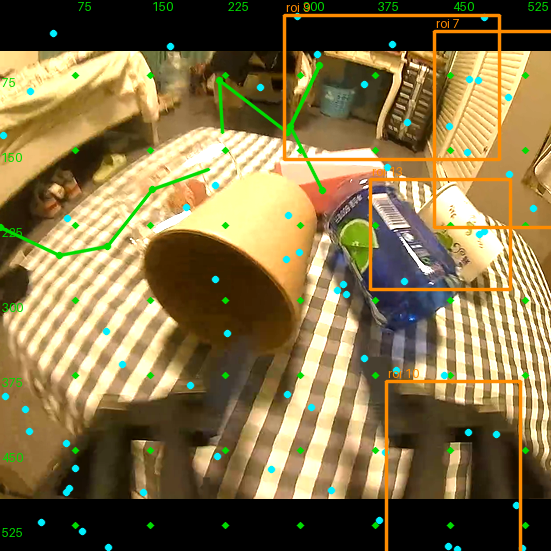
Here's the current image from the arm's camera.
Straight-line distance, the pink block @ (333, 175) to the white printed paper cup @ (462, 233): 123 millimetres.
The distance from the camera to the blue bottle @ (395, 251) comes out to 150 millimetres.
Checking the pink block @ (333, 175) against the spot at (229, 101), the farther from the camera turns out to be the spot at (229, 101).
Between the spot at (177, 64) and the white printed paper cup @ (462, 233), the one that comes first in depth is the white printed paper cup @ (462, 233).
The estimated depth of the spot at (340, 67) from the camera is 1792 millimetres.
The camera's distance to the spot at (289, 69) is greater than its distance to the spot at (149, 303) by 1130 millimetres.
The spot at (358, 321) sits 183 millimetres from the camera.
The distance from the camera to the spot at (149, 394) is 137 millimetres.
